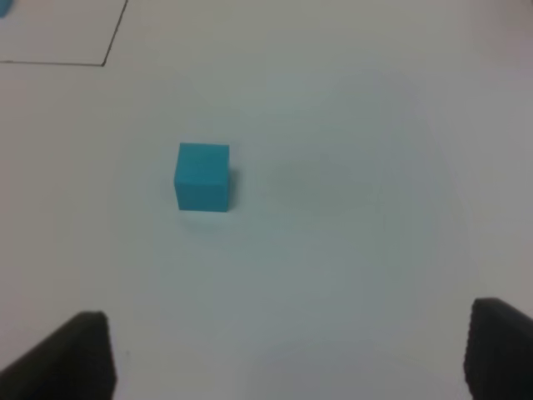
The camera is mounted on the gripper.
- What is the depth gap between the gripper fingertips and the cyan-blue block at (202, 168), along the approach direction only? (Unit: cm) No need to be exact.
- Around 28 centimeters to go.
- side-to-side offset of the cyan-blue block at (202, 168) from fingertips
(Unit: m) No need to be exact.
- 0.05 meters left.
